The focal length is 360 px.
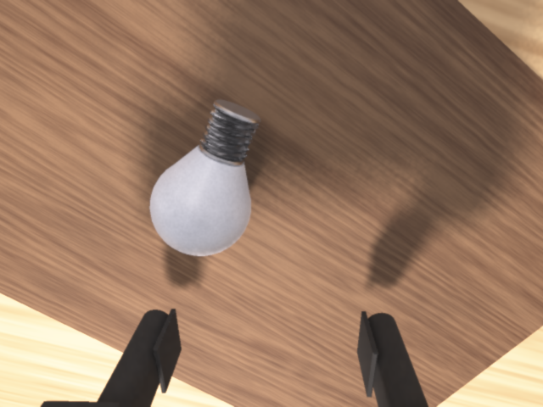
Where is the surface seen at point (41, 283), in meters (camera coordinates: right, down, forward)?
(-0.110, 0.038, 0.173)

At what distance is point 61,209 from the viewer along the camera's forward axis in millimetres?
156

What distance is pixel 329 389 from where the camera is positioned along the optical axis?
195 millimetres

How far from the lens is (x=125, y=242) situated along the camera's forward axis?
16.2 cm

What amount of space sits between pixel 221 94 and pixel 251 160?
0.028 m

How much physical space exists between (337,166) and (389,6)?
59mm

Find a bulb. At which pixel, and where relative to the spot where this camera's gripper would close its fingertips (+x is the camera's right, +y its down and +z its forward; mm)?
[208, 186], offset (-19, -59, -35)

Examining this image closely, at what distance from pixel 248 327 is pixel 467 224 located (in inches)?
4.46

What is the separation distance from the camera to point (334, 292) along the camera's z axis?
0.555 feet

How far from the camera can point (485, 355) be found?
18.2 cm

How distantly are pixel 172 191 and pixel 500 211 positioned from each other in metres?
0.133

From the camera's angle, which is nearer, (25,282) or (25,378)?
(25,282)

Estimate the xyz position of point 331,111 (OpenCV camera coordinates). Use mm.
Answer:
(23, -35, 135)

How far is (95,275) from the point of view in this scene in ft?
0.557

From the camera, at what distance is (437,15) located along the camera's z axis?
121 mm

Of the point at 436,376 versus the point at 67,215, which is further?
the point at 436,376

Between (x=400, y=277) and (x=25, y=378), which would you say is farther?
(x=25, y=378)

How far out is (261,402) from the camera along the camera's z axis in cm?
20.1
